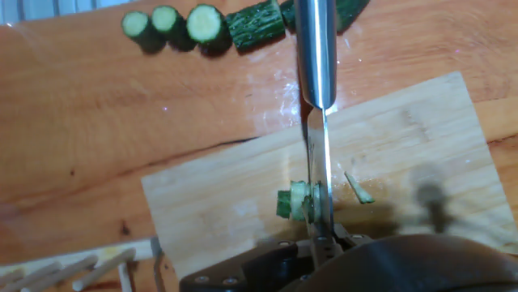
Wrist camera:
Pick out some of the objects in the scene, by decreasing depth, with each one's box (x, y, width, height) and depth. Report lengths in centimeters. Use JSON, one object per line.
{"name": "white rack", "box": [0, 238, 154, 54], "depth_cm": 39.7}
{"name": "green cucumber piece", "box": [277, 191, 14, 28], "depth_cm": 36.1}
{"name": "cucumber slice", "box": [121, 11, 45, 43], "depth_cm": 35.8}
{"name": "cucumber slice", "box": [291, 181, 20, 40], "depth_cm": 35.7}
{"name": "cucumber slice", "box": [226, 0, 59, 52], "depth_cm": 35.2}
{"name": "cucumber slice", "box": [151, 6, 45, 45], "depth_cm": 35.1}
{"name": "wooden cutting board", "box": [142, 72, 376, 205], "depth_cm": 34.8}
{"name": "green cucumber piece", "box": [345, 172, 30, 32], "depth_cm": 34.8}
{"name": "cucumber slice", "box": [187, 4, 44, 48], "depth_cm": 34.6}

